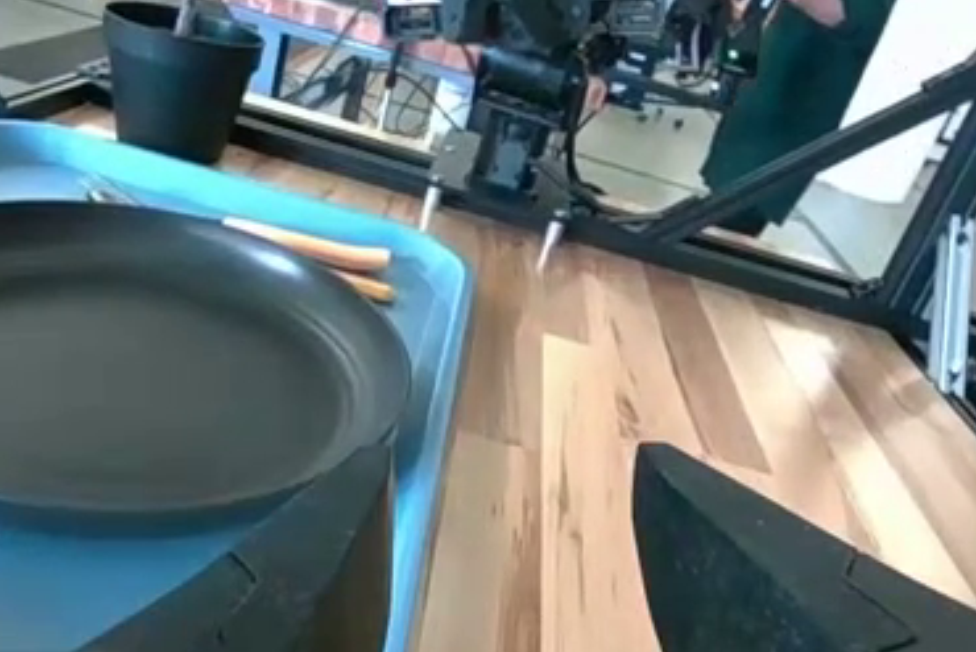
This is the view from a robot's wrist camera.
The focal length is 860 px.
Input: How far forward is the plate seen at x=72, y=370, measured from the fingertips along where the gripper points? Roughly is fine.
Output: Around 0.26m forward.
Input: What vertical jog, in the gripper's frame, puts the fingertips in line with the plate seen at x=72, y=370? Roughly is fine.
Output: The gripper should go 0.09m down.
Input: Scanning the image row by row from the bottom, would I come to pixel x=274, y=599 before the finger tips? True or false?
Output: True.
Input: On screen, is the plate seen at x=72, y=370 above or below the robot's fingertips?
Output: In the photo, the plate seen at x=72, y=370 is above the robot's fingertips.
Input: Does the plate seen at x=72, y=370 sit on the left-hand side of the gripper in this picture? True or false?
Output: True.
